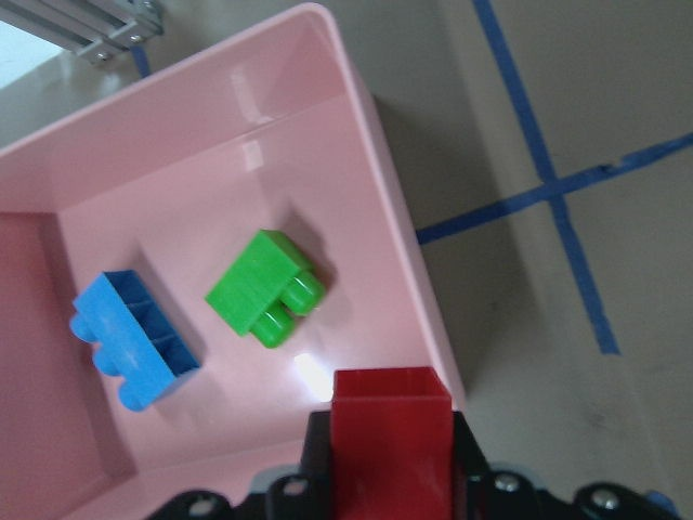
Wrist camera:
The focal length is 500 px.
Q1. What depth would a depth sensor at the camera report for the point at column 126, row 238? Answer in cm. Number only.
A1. 39.1

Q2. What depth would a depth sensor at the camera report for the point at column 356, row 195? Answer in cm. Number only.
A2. 33.8

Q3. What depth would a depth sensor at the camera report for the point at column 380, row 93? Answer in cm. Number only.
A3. 33.2

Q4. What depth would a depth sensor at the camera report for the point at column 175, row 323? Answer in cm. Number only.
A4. 38.1

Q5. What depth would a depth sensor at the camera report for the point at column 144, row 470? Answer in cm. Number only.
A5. 39.6

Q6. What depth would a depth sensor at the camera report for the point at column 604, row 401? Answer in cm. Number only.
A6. 30.1

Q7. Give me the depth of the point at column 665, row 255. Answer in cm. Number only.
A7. 29.0

